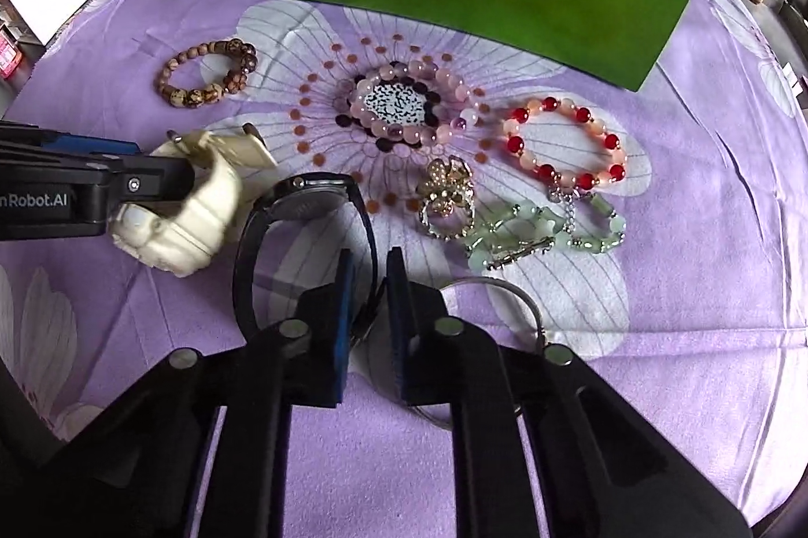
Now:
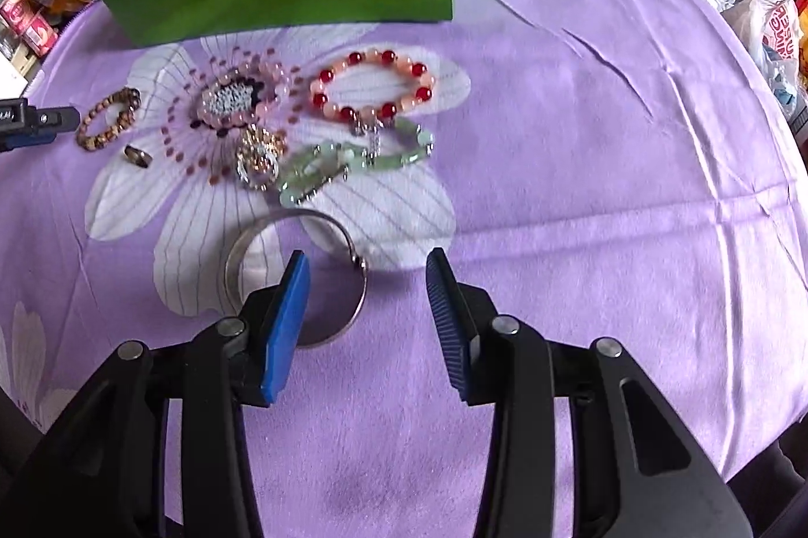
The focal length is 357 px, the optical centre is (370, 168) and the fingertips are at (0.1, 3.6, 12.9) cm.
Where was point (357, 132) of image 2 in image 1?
[552, 196]
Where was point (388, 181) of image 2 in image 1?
[581, 263]
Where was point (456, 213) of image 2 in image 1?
[629, 309]
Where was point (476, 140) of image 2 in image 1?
[653, 236]
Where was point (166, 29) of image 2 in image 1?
out of view
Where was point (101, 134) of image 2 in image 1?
[196, 91]
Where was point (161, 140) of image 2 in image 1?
[289, 126]
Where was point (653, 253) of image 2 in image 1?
[740, 367]
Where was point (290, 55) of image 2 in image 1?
[472, 72]
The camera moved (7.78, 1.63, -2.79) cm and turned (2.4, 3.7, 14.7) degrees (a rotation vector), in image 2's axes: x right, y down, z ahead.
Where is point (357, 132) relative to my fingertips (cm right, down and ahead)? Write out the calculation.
In image 1: (552, 196)
Lens distortion: too large to triangulate
Estimated depth ≈ 17.3 cm
Right of the camera = (x − centre x) × depth ÷ focal length = (357 − 370) × 17.3 ÷ 357 = -0.6 cm
Down from the camera = (y − centre y) × depth ÷ focal length = (132 − 168) × 17.3 ÷ 357 = -1.7 cm
From the fingertips = (right, down, depth) − fingertips = (-0.6, -1.7, 17.3) − (0.1, 3.6, 12.9) = (-0.7, -5.3, 4.4) cm
Between the fingers? no
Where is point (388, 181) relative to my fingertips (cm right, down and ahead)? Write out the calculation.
In image 1: (581, 263)
Lens distortion: too large to triangulate
Estimated depth ≈ 15.6 cm
Right of the camera = (x − centre x) × depth ÷ focal length = (388 − 370) × 15.6 ÷ 357 = 0.8 cm
Down from the camera = (y − centre y) × depth ÷ focal length = (181 − 168) × 15.6 ÷ 357 = 0.6 cm
From the fingertips = (right, down, depth) − fingertips = (0.8, 0.6, 15.6) − (0.1, 3.6, 12.9) = (0.7, -3.0, 2.7) cm
Between the fingers? no
